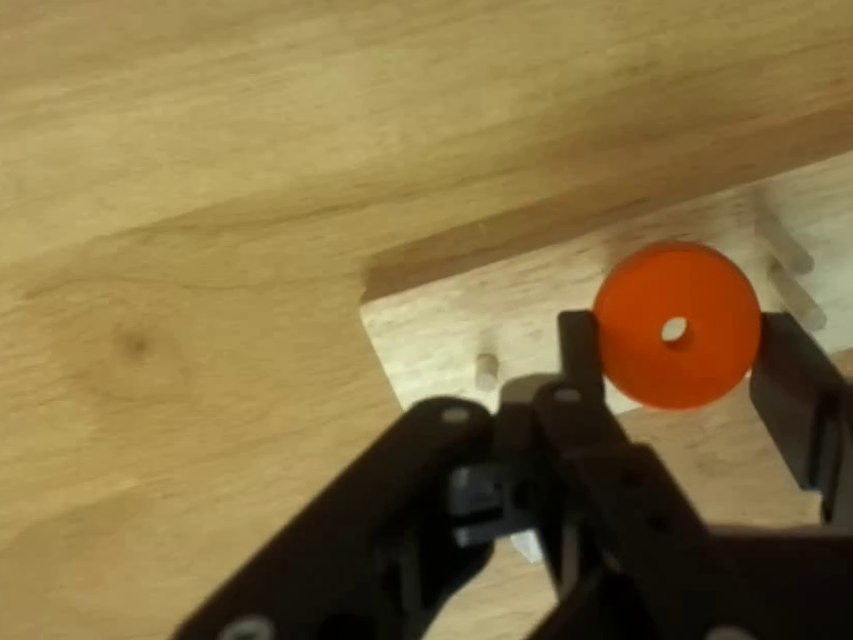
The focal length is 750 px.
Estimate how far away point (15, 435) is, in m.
0.224
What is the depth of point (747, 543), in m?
0.093
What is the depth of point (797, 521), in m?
0.239
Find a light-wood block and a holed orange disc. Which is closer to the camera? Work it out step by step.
Light-wood block: at (482, 310), depth ≈ 19.9 cm
Holed orange disc: at (679, 318), depth ≈ 16.3 cm
Comparison: 16.3 < 19.9
Closer to the camera: holed orange disc
